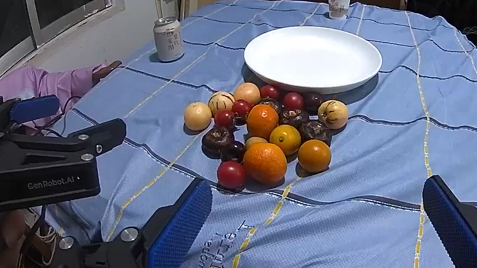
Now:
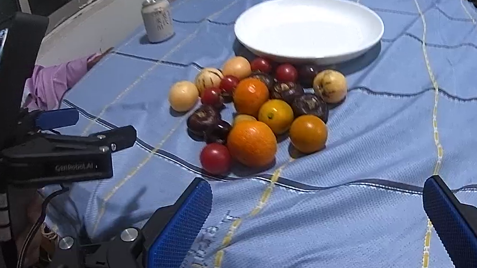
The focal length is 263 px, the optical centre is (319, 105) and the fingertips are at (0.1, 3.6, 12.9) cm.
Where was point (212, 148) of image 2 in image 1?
[229, 165]
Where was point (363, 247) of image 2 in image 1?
[362, 252]
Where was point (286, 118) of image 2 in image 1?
[295, 142]
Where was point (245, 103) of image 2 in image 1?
[258, 126]
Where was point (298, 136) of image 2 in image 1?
[306, 157]
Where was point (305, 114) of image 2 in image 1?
[311, 139]
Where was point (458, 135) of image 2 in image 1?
[447, 159]
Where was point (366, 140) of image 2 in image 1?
[365, 162]
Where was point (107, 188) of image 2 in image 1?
[125, 197]
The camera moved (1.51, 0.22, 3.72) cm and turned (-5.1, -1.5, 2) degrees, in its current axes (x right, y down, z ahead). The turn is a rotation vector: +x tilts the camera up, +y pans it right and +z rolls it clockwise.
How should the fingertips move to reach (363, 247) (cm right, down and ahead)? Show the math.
Match in image 1: (362, 252)
Lens distortion: too large to triangulate
Depth ~ 18.1 cm
Right of the camera ~ 3.4 cm
Down from the camera ~ 11.1 cm
Offset = (right, down, depth) - fingertips = (3.4, 11.1, 18.1) - (0.1, 3.6, 12.9) = (3.3, 7.5, 5.2) cm
Between the fingers? no
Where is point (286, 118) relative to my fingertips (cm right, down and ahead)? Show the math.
Match in image 1: (295, 142)
Lens distortion: small
Corrected for the turn = (295, 142) rotated by (5.1, 1.5, -2) degrees = (303, 119)
Parallax in x = 303 - 286 = 17 px
Pixels from centre = 303 - 319 = -16 px
Depth = (focal length * move right - pixels from centre * move ahead) / parallax = (263 * 1.51 - (-16) * 3.72) / 17 = (397.13 - (-59.52)) / 17 = 456.65 / 17 = 26.9 cm
Right of the camera = (x - centre x) * depth / focal length = (286 - 319) * 26.9 / 263 = -3.4 cm
Down from the camera = (y - centre y) * depth / focal length = (118 - 105) * 26.9 / 263 = 1.3 cm
Offset = (right, down, depth) - fingertips = (-3.4, 1.3, 26.9) - (0.1, 3.6, 12.9) = (-3.5, -2.3, 14.0) cm
Between the fingers? no
